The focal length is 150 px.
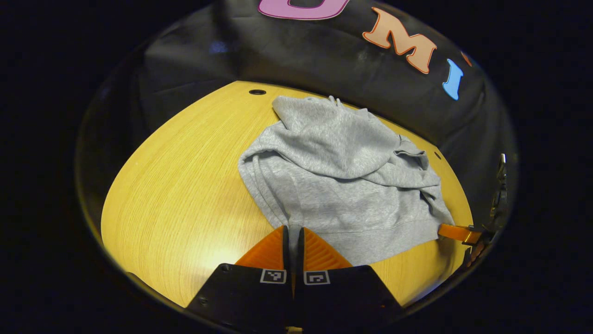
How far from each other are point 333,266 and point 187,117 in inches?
14.09

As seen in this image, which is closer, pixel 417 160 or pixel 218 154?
pixel 218 154

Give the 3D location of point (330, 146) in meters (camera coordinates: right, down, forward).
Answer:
(0.043, -0.034, 0.181)

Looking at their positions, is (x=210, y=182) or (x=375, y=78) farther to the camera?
(x=375, y=78)

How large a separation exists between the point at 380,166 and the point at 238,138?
0.23m

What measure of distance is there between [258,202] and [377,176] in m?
0.17

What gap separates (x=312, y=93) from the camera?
450 mm

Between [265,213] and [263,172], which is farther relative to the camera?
[263,172]

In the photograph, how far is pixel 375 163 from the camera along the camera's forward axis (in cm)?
20.1

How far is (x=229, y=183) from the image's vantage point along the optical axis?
165 millimetres

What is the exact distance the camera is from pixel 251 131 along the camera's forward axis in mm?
241

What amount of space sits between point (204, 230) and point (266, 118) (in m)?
0.25

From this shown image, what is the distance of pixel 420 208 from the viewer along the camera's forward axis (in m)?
0.18

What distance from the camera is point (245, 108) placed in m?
0.30

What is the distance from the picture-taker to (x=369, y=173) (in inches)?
7.86

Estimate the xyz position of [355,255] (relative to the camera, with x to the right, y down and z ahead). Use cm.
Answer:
(6.3, 10.5, 12.6)

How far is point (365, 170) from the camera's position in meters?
0.19
